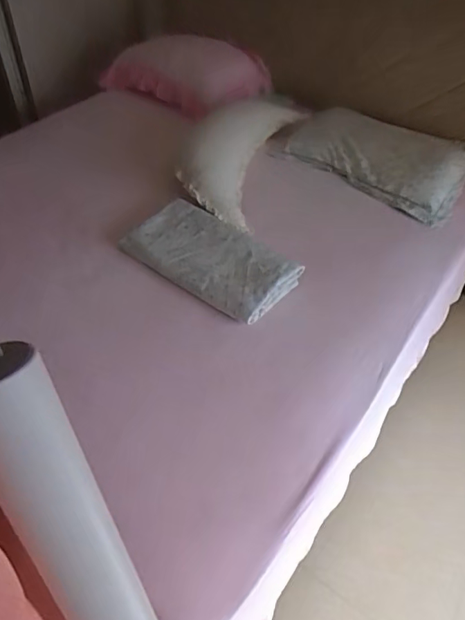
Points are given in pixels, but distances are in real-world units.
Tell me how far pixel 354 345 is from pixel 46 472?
130.2 centimetres

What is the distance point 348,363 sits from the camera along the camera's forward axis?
4.448 ft

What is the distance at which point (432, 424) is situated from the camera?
5.198 feet

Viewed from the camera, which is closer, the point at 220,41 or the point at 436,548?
the point at 436,548

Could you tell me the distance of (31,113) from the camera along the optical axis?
8.069ft

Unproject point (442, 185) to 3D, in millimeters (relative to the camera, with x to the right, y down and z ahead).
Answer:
(767, -455, 1732)

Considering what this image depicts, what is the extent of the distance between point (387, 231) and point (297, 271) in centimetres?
47.7

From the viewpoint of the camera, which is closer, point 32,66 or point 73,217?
point 73,217

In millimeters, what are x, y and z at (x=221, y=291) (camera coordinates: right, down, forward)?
(-32, -53, 1325)

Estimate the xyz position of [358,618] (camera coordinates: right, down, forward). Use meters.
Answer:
(0.326, 0.802, 1.217)

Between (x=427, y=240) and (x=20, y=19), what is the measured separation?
7.004 feet

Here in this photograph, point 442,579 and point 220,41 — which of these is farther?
point 220,41

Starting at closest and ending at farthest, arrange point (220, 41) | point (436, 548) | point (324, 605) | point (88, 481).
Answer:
point (88, 481)
point (324, 605)
point (436, 548)
point (220, 41)

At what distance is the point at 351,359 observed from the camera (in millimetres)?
1354

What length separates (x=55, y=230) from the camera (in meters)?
1.814

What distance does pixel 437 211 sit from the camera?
5.431 feet

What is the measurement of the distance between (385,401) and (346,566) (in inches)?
18.29

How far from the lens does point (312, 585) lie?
124.1 cm

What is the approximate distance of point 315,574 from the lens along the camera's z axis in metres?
1.262

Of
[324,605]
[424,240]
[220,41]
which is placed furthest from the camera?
[220,41]

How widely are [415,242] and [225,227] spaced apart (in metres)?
0.673

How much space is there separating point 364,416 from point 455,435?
62.2 cm

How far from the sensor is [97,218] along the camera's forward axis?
182.5cm
